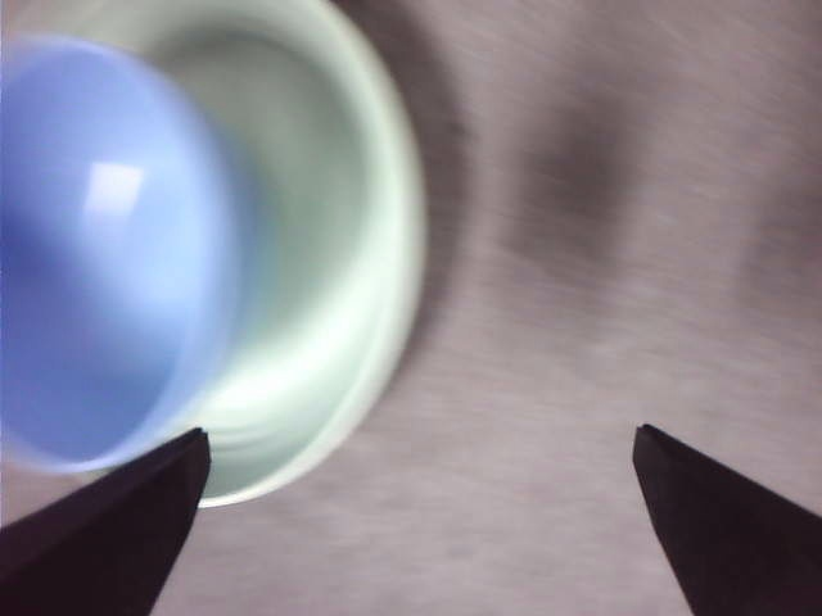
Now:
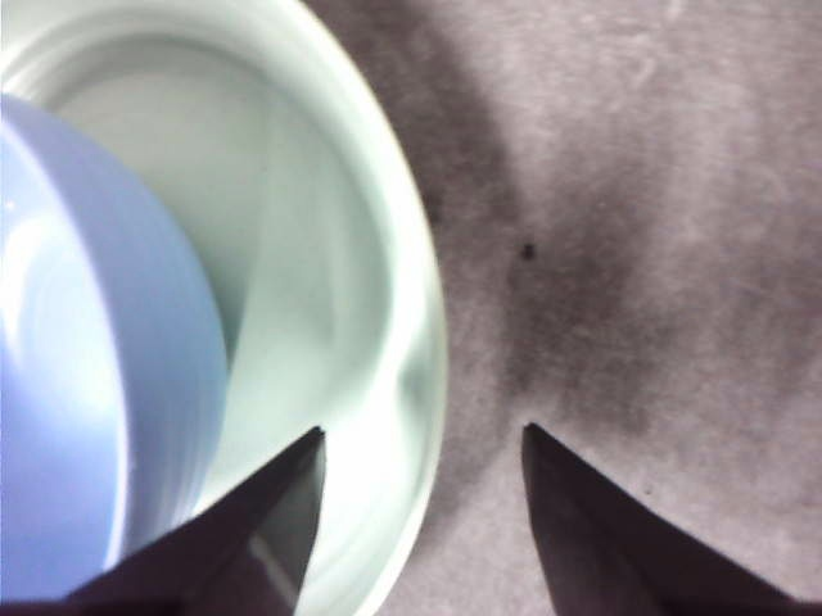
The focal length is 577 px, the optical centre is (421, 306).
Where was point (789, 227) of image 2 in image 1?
[612, 79]
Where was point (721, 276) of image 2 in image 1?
[577, 120]
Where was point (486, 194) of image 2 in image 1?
[423, 97]
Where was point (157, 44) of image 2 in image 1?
[186, 37]
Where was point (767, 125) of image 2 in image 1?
[589, 17]
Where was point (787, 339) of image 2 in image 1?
[624, 151]
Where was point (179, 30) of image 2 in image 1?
[201, 25]
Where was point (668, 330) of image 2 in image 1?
[551, 162]
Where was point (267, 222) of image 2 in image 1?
[277, 146]
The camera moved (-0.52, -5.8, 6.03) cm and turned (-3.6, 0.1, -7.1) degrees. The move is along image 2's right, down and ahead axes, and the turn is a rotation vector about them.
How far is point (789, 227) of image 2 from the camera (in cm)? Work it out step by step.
Match in image 1: (612, 79)
Lens distortion: small
Corrected for the turn = (612, 79) rotated by (3.6, -0.1, 7.1) degrees = (645, 63)
Shift in y = 63 - 227 = -164 px
Pixels from centre = 63 - 306 = -243 px
Depth = (focal length * move down - pixels from centre * move ahead) / shift = (577 * (-5.8) - (-243) * 6.03) / (-164) = (-3346.6 - (-1465.29)) / (-164) = -1881.31 / (-164) = 11.5 cm
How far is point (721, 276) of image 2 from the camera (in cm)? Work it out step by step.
Match in image 1: (577, 120)
Lens distortion: small
Corrected for the turn = (577, 120) rotated by (3.6, -0.1, 7.1) degrees = (604, 101)
Shift in y = 101 - 276 = -175 px
Pixels from centre = 101 - 306 = -205 px
Depth = (focal length * move down - pixels from centre * move ahead) / shift = (577 * (-5.8) - (-205) * 6.03) / (-175) = (-3346.6 - (-1236.15)) / (-175) = -2110.45 / (-175) = 12.1 cm
